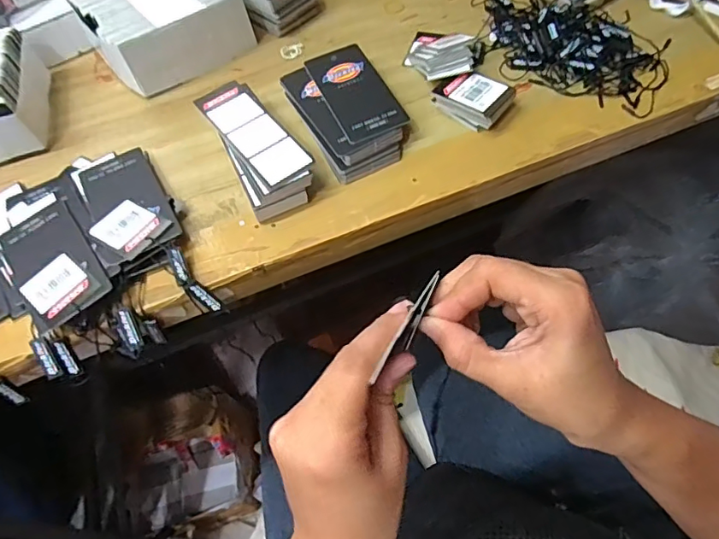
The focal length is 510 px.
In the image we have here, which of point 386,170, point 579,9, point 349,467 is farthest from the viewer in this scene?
point 579,9

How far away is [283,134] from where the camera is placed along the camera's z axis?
0.384 m

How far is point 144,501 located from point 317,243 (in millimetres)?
907

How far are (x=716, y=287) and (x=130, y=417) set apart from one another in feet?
3.671

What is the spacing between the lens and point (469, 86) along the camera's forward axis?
1.280 ft

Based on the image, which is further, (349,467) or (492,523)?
(492,523)

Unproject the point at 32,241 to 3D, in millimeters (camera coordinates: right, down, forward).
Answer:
(-227, -19, 385)

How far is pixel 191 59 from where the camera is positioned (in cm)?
47.0

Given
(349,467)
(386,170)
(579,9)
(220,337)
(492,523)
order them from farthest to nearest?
(220,337) → (579,9) → (386,170) → (492,523) → (349,467)

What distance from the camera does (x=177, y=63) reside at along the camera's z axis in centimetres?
46.6

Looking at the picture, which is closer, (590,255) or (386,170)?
(386,170)

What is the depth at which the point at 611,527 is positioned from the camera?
0.369 metres

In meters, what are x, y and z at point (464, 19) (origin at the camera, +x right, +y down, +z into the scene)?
(0.099, -0.233, 0.471)

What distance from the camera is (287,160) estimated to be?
37.1 centimetres

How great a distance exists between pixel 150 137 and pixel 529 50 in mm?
326

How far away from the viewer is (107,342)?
0.359 meters

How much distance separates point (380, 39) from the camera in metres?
0.475

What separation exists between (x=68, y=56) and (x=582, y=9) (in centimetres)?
47.4

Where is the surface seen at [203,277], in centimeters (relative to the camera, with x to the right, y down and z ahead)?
(-10.4, 0.6, 35.9)

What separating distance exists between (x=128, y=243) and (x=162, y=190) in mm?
57

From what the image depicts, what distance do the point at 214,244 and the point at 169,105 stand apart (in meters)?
0.168

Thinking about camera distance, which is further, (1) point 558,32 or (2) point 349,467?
(1) point 558,32

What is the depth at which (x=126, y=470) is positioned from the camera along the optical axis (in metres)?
1.026
